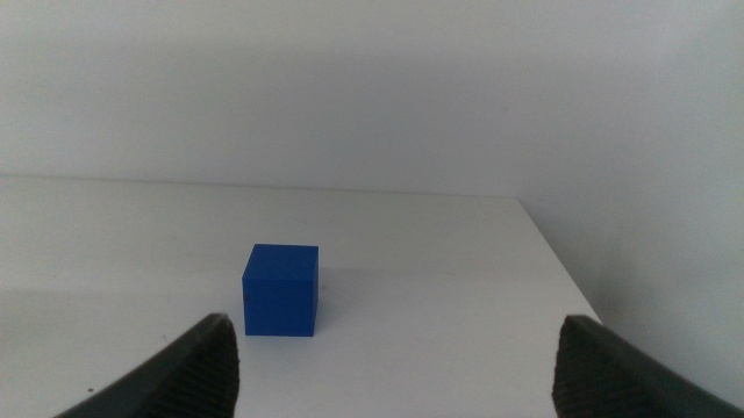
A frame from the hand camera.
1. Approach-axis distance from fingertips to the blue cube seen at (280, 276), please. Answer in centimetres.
About 23.3 cm, forward only.
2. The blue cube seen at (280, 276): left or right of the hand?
left
